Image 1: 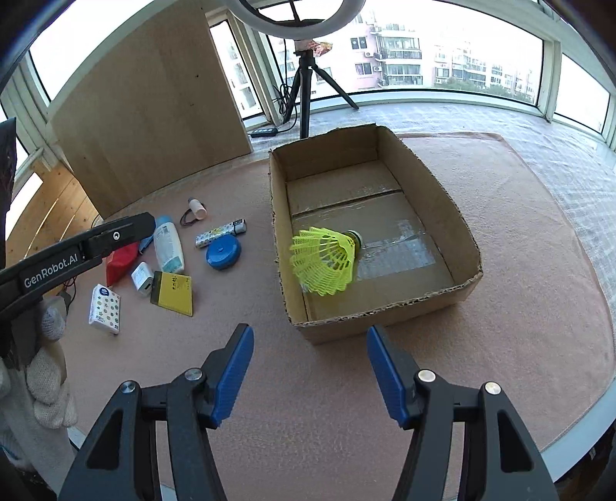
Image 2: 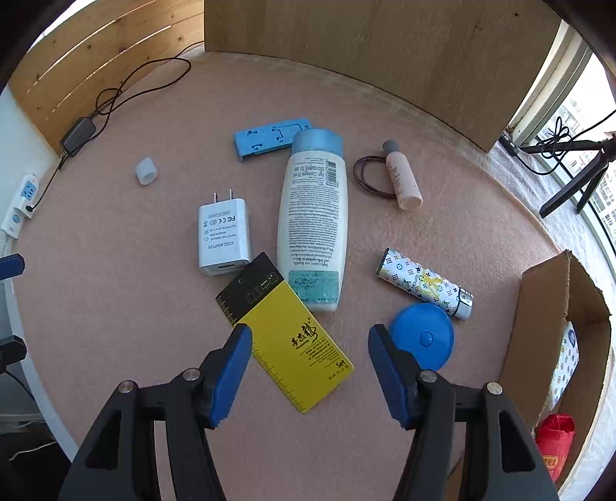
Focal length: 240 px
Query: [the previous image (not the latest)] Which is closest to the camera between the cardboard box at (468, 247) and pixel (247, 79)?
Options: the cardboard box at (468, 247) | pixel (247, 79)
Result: the cardboard box at (468, 247)
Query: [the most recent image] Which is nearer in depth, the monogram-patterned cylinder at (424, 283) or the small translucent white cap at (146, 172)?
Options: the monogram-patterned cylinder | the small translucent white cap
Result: the monogram-patterned cylinder
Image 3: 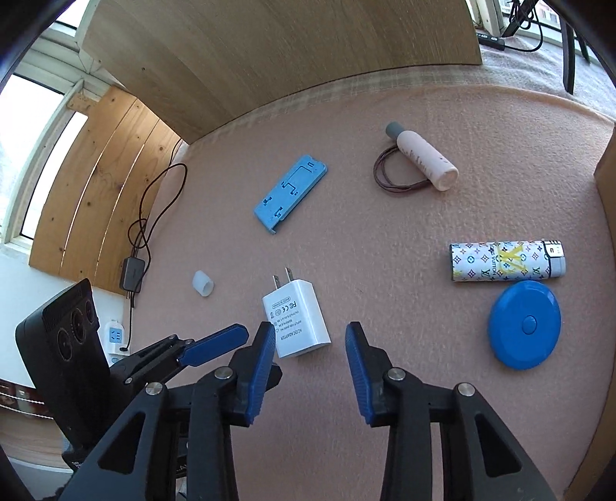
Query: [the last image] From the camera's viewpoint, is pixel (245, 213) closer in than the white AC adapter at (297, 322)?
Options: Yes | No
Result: No
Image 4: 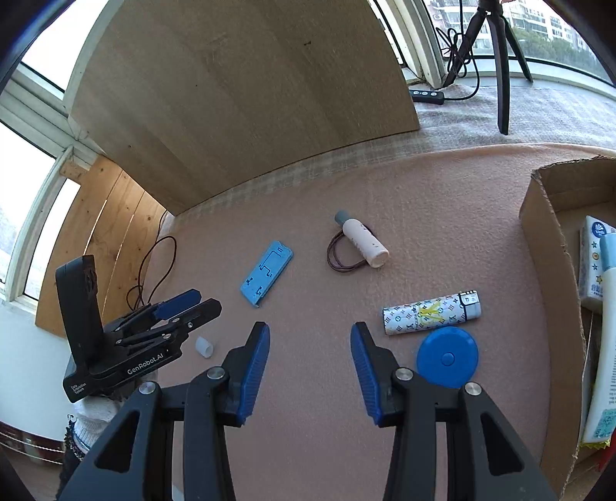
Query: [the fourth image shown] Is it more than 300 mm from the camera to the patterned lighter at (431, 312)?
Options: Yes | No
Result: No
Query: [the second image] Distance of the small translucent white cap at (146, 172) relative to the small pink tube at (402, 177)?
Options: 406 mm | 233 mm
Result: 233 mm
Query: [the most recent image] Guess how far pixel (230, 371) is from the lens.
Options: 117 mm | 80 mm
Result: 80 mm
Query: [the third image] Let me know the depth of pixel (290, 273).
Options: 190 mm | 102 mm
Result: 190 mm
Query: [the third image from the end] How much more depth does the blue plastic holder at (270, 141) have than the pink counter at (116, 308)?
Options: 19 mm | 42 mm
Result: 42 mm
